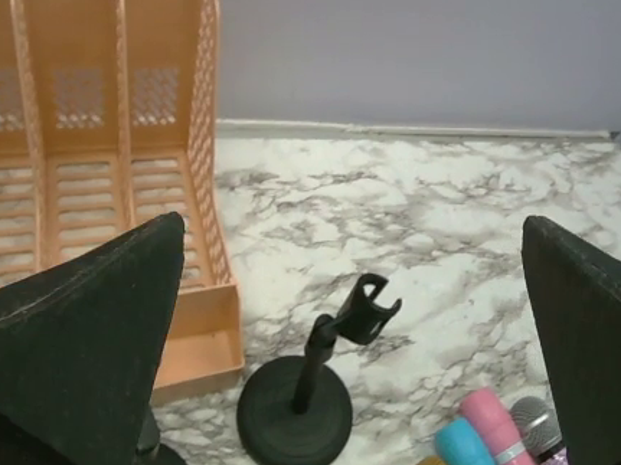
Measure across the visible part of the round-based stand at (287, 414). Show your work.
True size ≈ 10.8 cm
Endpoints: (241, 397), (348, 437)
Apparent size = sqrt((348 - 241)^2 + (437 - 397)^2) = 114 px
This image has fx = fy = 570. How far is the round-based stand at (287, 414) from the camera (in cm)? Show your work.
Depth = focal length * true size / apparent size = 570 * 10.8 / 114 = 54.0 cm
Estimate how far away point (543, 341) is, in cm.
13.0
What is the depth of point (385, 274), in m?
0.70
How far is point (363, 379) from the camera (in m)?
0.60
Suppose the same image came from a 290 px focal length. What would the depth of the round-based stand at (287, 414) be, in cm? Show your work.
Depth = focal length * true size / apparent size = 290 * 10.8 / 114 = 27.5 cm
